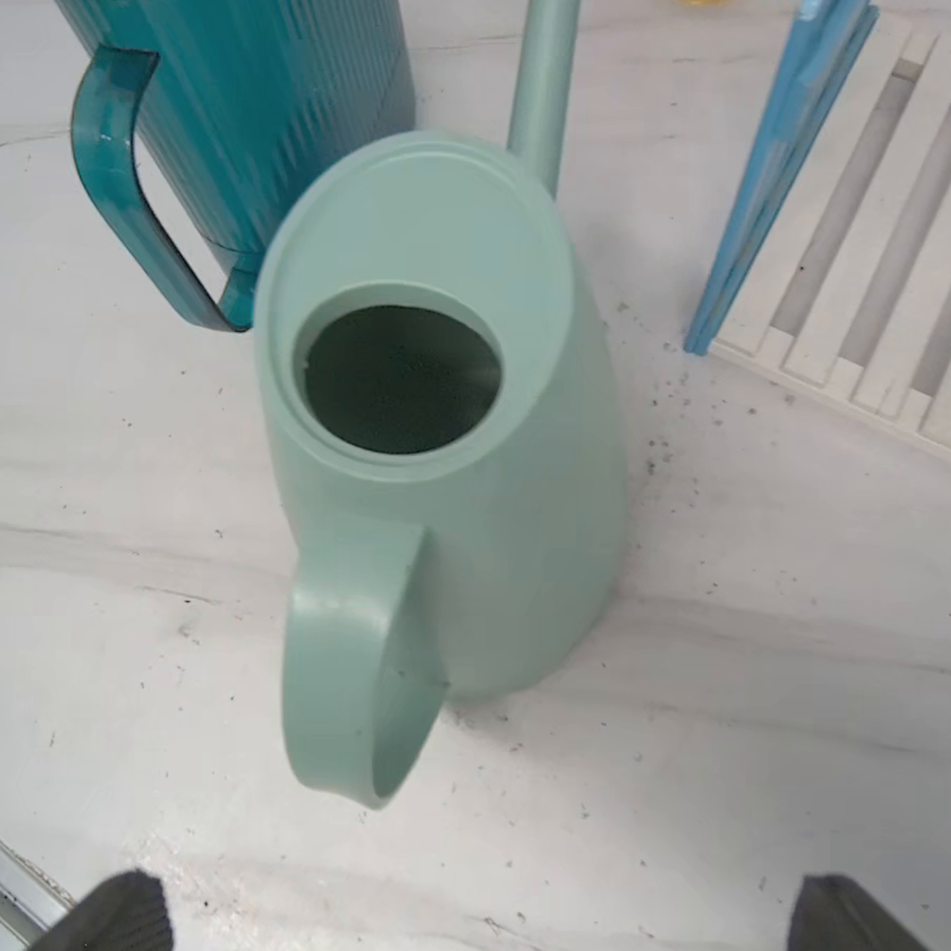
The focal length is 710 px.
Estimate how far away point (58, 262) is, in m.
0.410
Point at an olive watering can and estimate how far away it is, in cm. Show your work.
Position in the image: (376, 274)
Endpoints: (255, 349), (604, 331)
Apparent size = √((604 - 255)² + (349 - 331)²) = 349 px
Physical size ≈ 8.8 cm
Distance from the camera = focal length · physical size / apparent size = 710 · 8.8 / 349 = 17.9 cm
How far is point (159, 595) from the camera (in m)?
0.337
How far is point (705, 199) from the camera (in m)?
0.383
